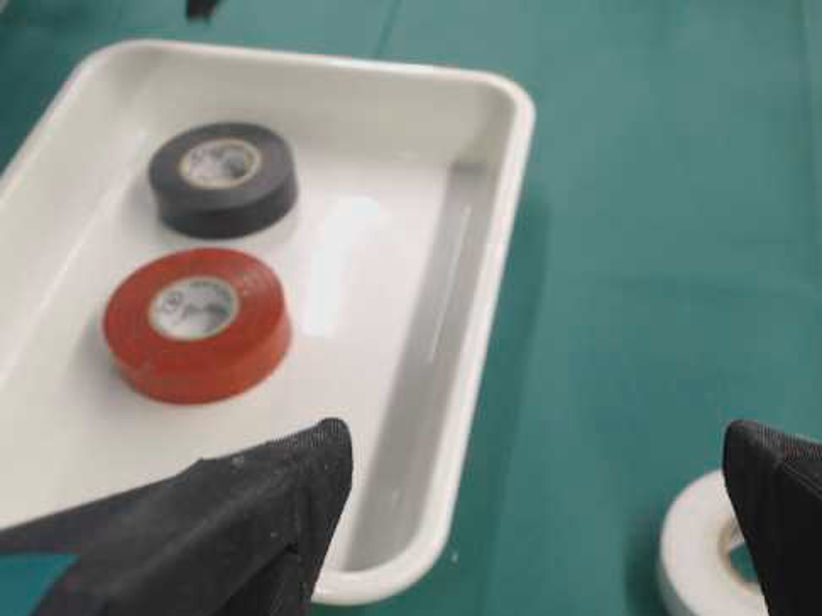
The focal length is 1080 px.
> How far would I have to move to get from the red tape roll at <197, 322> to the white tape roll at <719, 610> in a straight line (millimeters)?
238
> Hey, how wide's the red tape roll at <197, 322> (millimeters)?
71
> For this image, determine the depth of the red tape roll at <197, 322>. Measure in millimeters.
442
